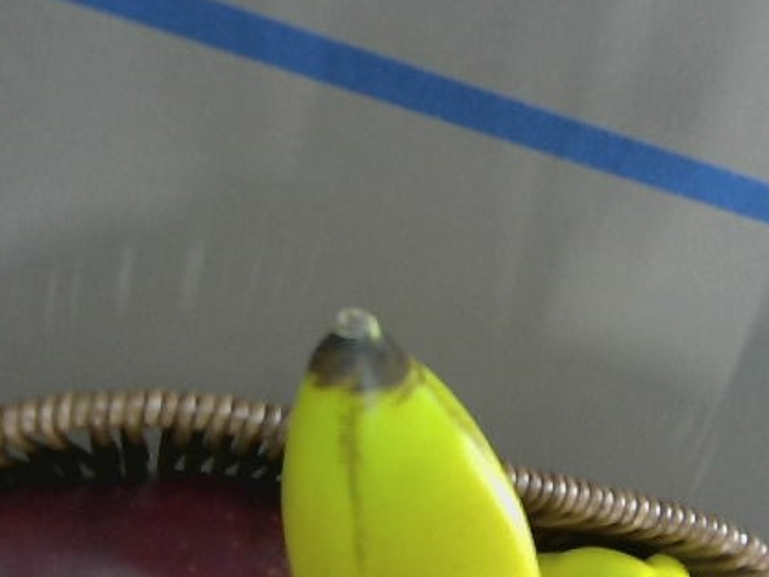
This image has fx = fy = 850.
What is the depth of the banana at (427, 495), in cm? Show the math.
True size ≈ 3.1 cm
Edges: (284, 521), (510, 481)
Size in pixels = √((510 − 284)² + (521 − 481)²) = 230 px
Distance from the camera = focal length × true size ÷ size in pixels = 850 × 3.1 ÷ 230 = 11.5 cm
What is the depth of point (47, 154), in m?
0.190
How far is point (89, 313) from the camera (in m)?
0.199
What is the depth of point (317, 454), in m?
0.108
